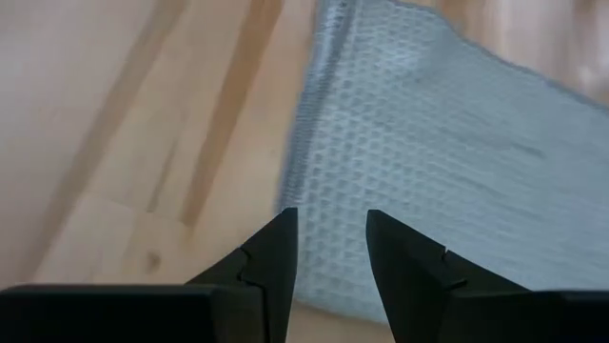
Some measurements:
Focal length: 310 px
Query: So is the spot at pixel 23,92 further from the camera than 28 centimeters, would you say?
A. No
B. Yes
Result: A
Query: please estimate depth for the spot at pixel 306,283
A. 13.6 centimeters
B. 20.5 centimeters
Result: A
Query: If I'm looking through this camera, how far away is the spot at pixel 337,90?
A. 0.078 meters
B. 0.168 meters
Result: B
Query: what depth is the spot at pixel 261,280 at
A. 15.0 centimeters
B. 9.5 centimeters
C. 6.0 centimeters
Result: C
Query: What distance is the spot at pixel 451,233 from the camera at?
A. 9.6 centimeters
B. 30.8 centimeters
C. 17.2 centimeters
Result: C
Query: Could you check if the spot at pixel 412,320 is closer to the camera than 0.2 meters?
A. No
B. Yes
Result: B
